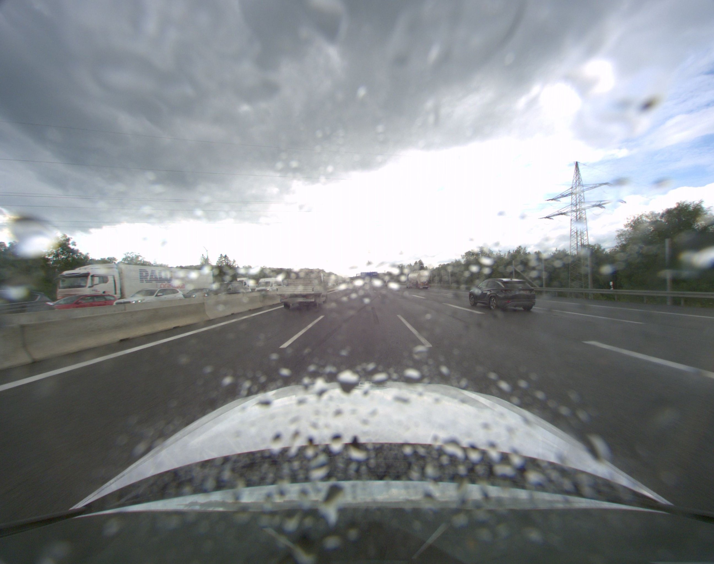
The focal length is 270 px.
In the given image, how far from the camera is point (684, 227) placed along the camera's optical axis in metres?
33.6

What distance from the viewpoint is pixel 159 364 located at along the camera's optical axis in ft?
17.4

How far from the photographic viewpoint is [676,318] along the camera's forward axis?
32.5 ft

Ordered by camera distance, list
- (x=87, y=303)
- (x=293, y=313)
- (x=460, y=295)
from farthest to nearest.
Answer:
(x=460, y=295) → (x=87, y=303) → (x=293, y=313)

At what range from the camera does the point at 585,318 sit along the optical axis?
33.6 ft

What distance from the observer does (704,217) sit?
34.5 metres

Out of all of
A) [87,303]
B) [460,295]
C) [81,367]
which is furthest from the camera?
[460,295]

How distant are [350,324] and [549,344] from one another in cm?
588

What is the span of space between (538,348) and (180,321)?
11.3 m

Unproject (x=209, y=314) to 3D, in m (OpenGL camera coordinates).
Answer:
(-6.70, -1.48, -11.70)

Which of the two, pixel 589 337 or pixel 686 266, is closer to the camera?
pixel 589 337

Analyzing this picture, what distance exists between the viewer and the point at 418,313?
492 inches

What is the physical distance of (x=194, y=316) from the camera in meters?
10.8

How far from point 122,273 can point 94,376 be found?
2457 centimetres

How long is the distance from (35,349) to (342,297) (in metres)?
21.7

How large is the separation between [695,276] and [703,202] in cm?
1163

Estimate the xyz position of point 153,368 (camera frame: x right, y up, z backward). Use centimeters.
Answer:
(-387, -162, -496)

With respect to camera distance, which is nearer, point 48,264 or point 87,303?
point 87,303

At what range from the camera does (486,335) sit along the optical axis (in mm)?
7375

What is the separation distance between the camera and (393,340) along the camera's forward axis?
6906mm

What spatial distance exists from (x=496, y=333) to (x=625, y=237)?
1876 inches

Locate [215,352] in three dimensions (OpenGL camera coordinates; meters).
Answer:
(-3.32, -1.61, -6.03)

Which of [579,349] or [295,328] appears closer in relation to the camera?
[579,349]
